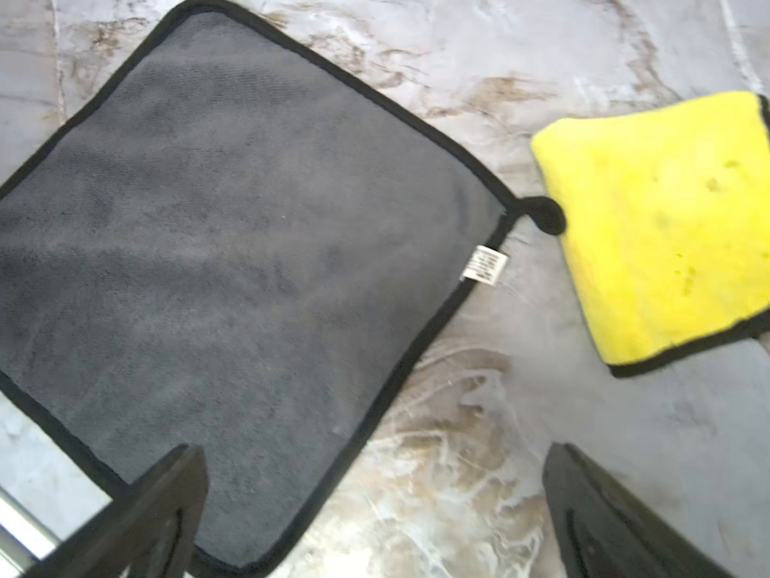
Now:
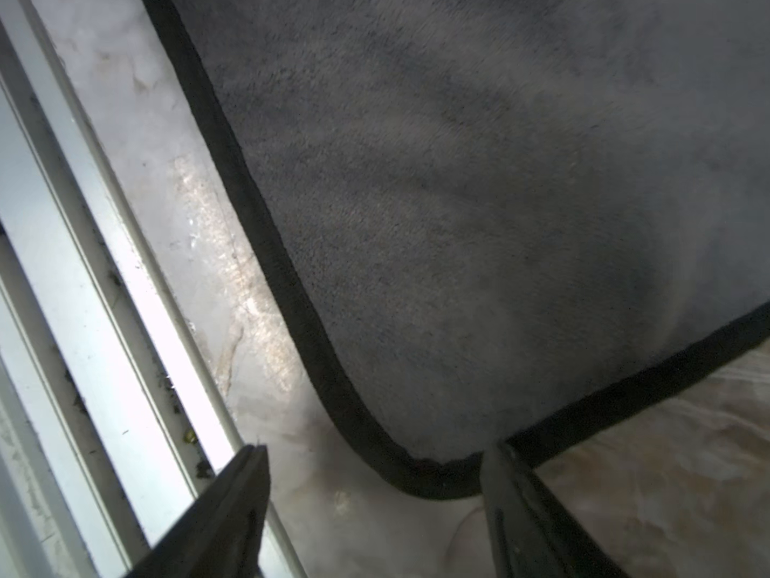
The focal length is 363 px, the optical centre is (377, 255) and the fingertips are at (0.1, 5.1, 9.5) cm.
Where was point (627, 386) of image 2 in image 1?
[344, 451]
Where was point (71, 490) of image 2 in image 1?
out of view
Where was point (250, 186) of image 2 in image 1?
[100, 466]
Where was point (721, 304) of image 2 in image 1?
[373, 382]
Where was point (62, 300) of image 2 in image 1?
out of view
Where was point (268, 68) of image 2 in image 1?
[88, 394]
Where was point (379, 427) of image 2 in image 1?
[218, 561]
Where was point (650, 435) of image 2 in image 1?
[366, 470]
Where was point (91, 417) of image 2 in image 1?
out of view
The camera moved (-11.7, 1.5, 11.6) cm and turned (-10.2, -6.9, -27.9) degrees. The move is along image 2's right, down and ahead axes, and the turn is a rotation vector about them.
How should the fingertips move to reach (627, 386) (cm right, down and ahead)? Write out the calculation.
In image 1: (344, 451)
Lens distortion: small
Without the rotation = (344, 451) rotated by (10.2, 6.9, 27.9) degrees = (321, 350)
Disparity in x = 321 - 627 = -306 px
Pixels from centre = 321 - 377 = -56 px
Depth = (focal length * move right - pixels from centre * move ahead) / disparity = (363 * (-11.7) - (-56) * 11.6) / (-306) = (-4247.1 - (-649.6)) / (-306) = -3597.5 / (-306) = 11.8 cm
Right of the camera: about 8.2 cm
Down from the camera: about 4.0 cm
Offset = (right, down, depth) - fingertips = (8.2, 4.0, 11.8) - (0.1, 5.1, 9.5) = (8.1, -1.1, 2.3) cm
Between the fingers? no
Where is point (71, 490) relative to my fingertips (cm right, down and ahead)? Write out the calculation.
In image 1: out of view, so can't triangulate
Depth: about 12.3 cm
Right of the camera: about -10.4 cm
Down from the camera: about 7.5 cm
Offset = (right, down, depth) - fingertips = (-10.4, 7.5, 12.3) - (0.1, 5.1, 9.5) = (-10.5, 2.4, 2.8) cm
Between the fingers? no
